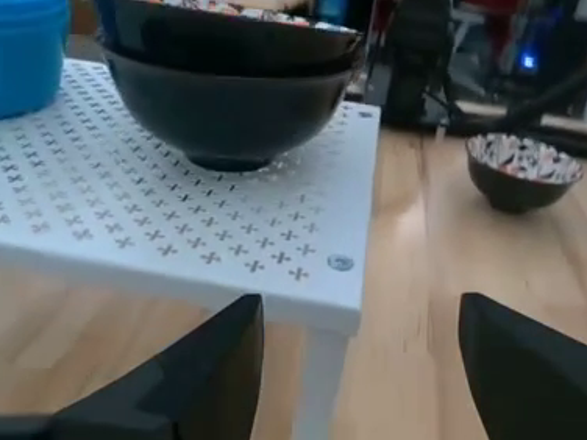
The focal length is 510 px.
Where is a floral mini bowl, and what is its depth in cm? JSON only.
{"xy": [184, 33], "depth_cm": 17.7}
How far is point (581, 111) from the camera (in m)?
3.87
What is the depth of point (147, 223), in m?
0.19
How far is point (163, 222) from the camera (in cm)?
19.7
